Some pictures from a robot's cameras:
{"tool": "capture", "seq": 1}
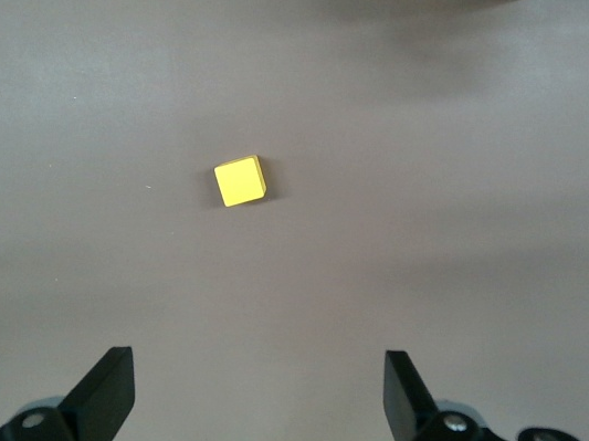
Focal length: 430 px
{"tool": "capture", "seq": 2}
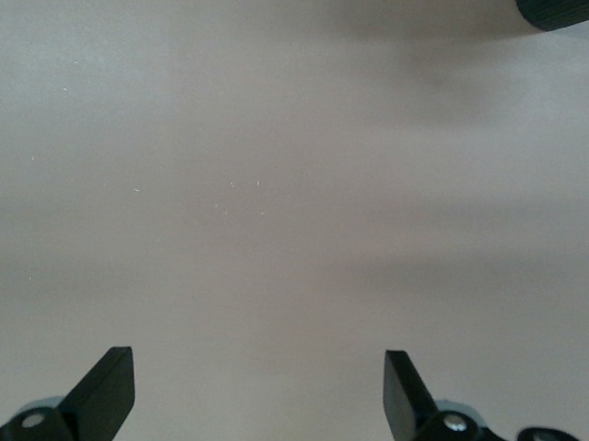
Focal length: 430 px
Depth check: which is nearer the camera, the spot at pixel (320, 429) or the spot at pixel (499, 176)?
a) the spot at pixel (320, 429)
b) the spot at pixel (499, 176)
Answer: b
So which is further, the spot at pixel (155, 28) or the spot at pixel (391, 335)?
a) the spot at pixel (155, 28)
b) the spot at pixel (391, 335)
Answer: b
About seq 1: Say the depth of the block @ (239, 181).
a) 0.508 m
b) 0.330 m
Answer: a
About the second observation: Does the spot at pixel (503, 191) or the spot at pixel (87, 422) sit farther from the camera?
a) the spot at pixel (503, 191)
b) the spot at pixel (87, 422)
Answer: a
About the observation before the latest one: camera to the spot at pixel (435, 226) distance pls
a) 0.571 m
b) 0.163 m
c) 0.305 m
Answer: a
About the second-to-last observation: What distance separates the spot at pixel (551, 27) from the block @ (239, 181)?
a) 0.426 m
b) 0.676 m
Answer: a
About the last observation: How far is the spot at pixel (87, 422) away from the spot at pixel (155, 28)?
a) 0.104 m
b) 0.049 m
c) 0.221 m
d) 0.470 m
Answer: d
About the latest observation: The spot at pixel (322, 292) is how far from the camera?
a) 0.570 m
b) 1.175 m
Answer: a
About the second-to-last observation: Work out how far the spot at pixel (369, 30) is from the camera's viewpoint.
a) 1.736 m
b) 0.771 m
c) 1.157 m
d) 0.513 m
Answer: d
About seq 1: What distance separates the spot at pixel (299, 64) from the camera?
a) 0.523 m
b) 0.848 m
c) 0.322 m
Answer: a
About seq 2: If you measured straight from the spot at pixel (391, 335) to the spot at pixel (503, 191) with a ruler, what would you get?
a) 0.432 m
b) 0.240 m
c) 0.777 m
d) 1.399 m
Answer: b
